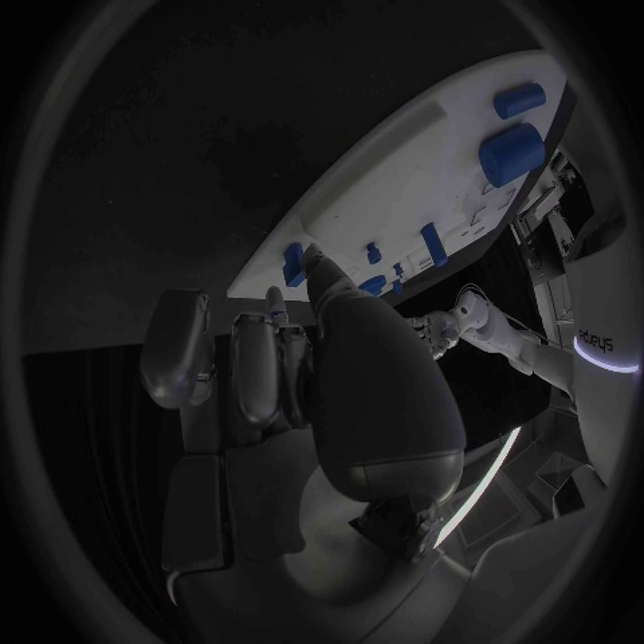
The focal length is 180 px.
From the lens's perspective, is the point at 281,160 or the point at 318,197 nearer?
the point at 281,160

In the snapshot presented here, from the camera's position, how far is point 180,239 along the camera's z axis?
0.361 feet

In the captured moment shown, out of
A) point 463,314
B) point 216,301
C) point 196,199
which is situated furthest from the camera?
point 463,314

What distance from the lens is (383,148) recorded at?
89 millimetres

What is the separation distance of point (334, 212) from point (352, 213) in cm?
1.6

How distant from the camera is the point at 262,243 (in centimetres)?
15.3

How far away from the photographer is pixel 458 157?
0.10m

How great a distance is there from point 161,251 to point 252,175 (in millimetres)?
89

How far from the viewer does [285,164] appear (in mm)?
97

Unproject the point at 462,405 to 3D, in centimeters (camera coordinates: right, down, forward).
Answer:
(94.9, 44.7, 90.6)

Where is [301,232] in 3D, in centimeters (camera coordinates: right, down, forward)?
(-1.3, -6.0, 14.6)

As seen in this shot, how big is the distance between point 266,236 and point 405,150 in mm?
121

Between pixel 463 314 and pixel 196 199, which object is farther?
pixel 463 314

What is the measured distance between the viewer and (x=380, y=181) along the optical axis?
4.06 inches

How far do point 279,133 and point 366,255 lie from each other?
0.14 meters

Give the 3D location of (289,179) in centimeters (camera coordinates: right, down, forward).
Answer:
(-1.9, -7.7, 10.8)

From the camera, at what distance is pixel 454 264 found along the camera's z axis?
472 millimetres

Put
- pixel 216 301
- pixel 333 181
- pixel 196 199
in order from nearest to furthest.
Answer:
pixel 196 199 < pixel 333 181 < pixel 216 301

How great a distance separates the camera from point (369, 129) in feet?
0.29

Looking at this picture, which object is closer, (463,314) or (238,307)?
(238,307)

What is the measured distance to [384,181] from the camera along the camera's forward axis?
10.4cm

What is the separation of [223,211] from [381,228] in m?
0.13

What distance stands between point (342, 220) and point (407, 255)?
0.19m
